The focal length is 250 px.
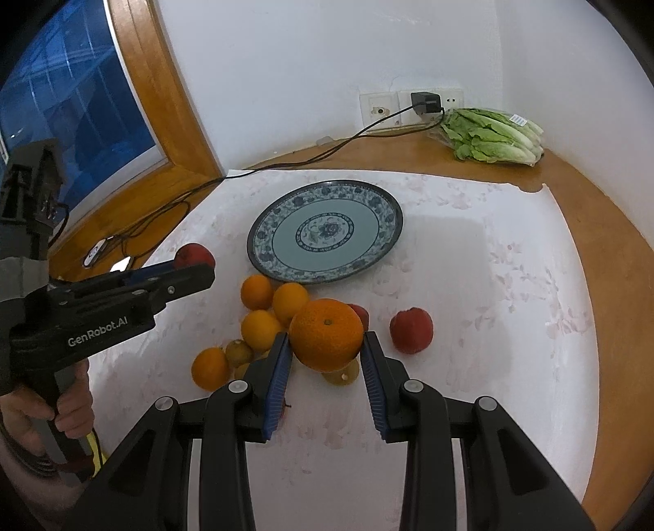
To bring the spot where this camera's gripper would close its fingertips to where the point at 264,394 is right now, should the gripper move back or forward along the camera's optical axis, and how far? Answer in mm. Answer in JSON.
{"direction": "back", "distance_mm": 59}

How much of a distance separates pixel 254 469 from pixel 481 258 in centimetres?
27.3

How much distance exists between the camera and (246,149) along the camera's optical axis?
1.557 ft

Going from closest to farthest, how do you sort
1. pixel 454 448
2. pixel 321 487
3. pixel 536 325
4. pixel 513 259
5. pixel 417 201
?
pixel 454 448 < pixel 321 487 < pixel 536 325 < pixel 513 259 < pixel 417 201

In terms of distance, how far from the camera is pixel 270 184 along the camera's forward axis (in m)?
0.408

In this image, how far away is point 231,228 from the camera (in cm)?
33.8

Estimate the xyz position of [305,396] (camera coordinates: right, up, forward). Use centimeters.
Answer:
(-1.5, -9.1, 17.5)

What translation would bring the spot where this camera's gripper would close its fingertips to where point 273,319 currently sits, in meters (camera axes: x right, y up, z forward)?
(-0.043, 0.001, 0.068)

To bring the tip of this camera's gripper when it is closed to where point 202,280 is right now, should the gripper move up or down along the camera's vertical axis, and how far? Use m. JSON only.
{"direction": "up", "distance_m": 0.033}

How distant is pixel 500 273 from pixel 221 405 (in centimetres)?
24.2

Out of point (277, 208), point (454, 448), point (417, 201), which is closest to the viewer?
point (454, 448)

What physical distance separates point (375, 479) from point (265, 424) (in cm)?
12.2

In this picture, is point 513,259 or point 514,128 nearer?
point 513,259

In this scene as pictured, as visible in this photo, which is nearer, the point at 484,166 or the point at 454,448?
the point at 454,448

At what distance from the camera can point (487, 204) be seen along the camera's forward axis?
26.5 centimetres

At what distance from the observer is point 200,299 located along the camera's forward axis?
26.1 centimetres

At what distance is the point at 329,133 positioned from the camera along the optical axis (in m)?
0.482

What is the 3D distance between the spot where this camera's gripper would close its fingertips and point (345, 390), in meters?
0.065

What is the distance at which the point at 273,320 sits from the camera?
196 mm

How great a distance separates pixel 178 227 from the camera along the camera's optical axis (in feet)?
1.279

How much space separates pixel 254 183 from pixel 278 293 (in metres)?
0.300

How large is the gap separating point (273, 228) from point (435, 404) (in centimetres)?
27.7

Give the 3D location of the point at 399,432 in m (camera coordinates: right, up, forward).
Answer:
(0.021, -0.046, 0.061)

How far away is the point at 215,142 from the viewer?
1.455ft

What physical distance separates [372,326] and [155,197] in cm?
56.4

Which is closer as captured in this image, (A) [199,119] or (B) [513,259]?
(B) [513,259]

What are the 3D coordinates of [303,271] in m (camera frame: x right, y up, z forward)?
(-0.022, 0.004, 0.248)
